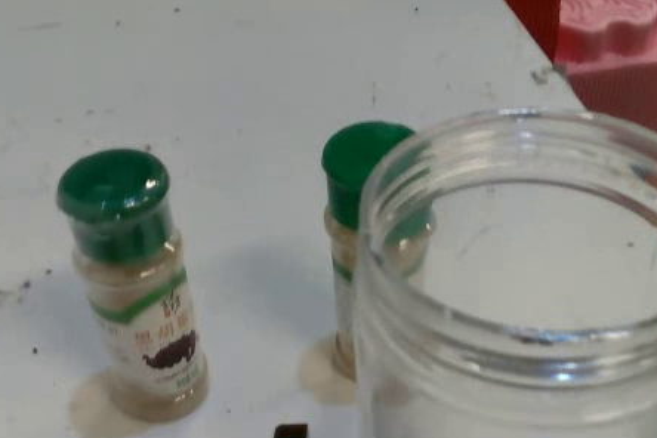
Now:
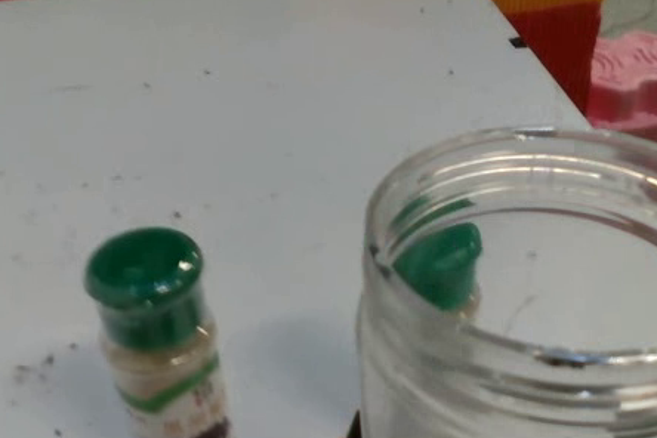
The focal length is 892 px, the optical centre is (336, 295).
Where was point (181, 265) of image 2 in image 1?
[148, 183]
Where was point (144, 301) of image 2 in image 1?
[114, 215]
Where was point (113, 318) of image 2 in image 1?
[84, 232]
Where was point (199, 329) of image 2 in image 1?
[166, 245]
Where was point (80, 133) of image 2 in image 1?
[51, 69]
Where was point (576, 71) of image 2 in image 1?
[544, 12]
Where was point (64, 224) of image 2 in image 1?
[37, 156]
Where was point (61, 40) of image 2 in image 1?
out of view
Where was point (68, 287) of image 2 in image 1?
[43, 215]
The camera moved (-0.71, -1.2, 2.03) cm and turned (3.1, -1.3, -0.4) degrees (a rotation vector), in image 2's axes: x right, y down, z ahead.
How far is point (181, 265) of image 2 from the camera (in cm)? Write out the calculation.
Same point in image 1: (148, 183)
Lens distortion: small
With the camera's turn undone = (148, 183) rotated by (-3.1, 1.3, 0.4) degrees = (171, 231)
Disparity in y = 231 − 265 = -34 px
Pixels from centre = 231 − 295 = -64 px
Depth = (focal length × move down − pixels from centre × move ahead) ÷ disparity = (892 × (-1.2) − (-64) × 2.03) ÷ (-34) = (-1070.4 − (-129.92)) ÷ (-34) = -940.48 ÷ (-34) = 27.7 cm
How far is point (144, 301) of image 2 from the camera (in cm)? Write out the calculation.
Same point in image 1: (114, 215)
Lens distortion: small
With the camera's turn undone = (114, 215) rotated by (-3.1, 1.3, 0.4) degrees = (136, 262)
Disparity in y = 262 − 301 = -39 px
Pixels from centre = 262 − 295 = -33 px
Depth = (focal length × move down − pixels from centre × move ahead) ÷ disparity = (892 × (-1.2) − (-33) × 2.03) ÷ (-39) = (-1070.4 − (-66.99)) ÷ (-39) = -1003.41 ÷ (-39) = 25.7 cm
